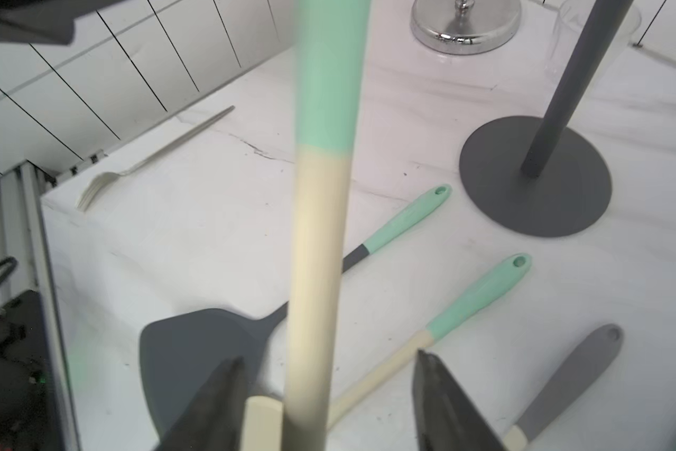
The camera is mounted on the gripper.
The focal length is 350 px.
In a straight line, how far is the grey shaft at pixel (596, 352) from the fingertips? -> It measures 285 mm.
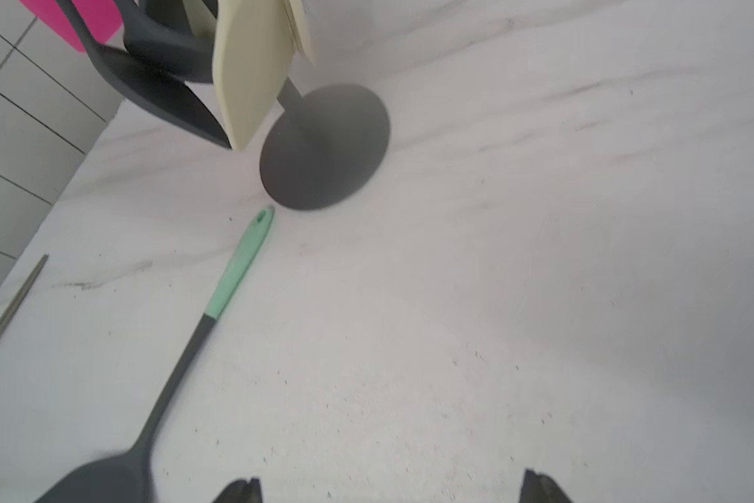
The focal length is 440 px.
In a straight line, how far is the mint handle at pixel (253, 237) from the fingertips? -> It measures 350 mm.
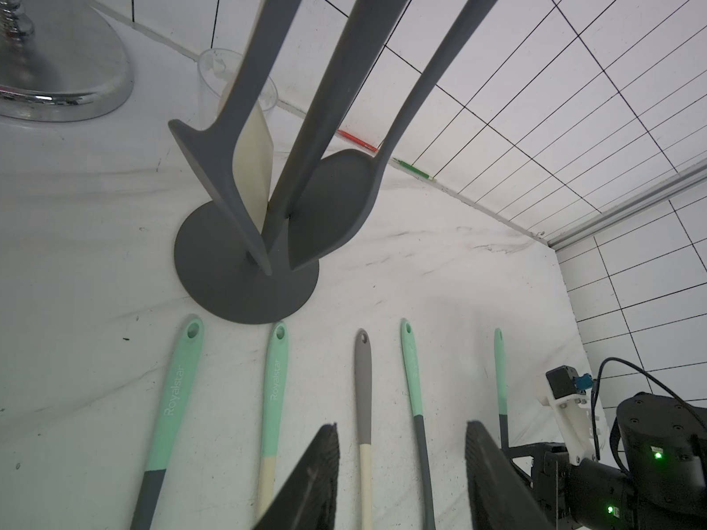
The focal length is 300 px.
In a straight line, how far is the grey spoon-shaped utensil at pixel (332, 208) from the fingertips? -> It measures 165 mm.
